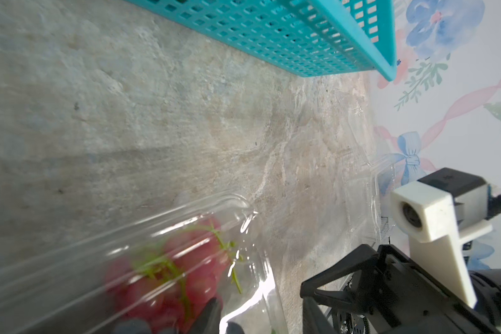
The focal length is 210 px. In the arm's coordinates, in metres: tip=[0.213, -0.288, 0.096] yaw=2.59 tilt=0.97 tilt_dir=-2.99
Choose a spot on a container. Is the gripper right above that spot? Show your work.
Container: pixel (50, 313)
Going straight down, the gripper lands at: (174, 269)
Offset right in the image: about -0.064 m
Offset up in the image: about -0.007 m
Image right, in the arm's axes = (cos(yaw), sin(yaw)) = (cos(2.59), sin(2.59)) = (-0.852, 0.524)
Image up, in the arm's axes = (-sin(yaw), cos(yaw)) = (-0.524, -0.852)
Move = offset right * image right + offset up * image up = -0.064 * (-0.852, 0.524) + (-0.007) * (-0.524, -0.852) = (0.058, -0.028) m
New position = tip + move = (0.213, -0.288) + (0.058, -0.028) = (0.271, -0.316) m
Distance to move = sqrt(0.058^2 + (-0.028)^2) = 0.064 m
Lined up (within 0.02 m)? 0.064 >= 0.02, so no
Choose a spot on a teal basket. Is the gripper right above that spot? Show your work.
Teal basket: pixel (318, 34)
Going straight down, the gripper lands at: (174, 269)
Offset right in the image: about 0.062 m
Offset up in the image: about 0.160 m
Image right, in the arm's axes = (cos(yaw), sin(yaw)) = (cos(2.59), sin(2.59)) = (-0.852, 0.524)
Image up, in the arm's axes = (-sin(yaw), cos(yaw)) = (-0.524, -0.852)
Move = offset right * image right + offset up * image up = 0.062 * (-0.852, 0.524) + 0.160 * (-0.524, -0.852) = (-0.137, -0.104) m
New position = tip + move = (0.213, -0.288) + (-0.137, -0.104) = (0.076, -0.392) m
Distance to move = sqrt((-0.137)^2 + (-0.104)^2) = 0.172 m
Lined up (within 0.02 m)? 0.172 >= 0.02, so no
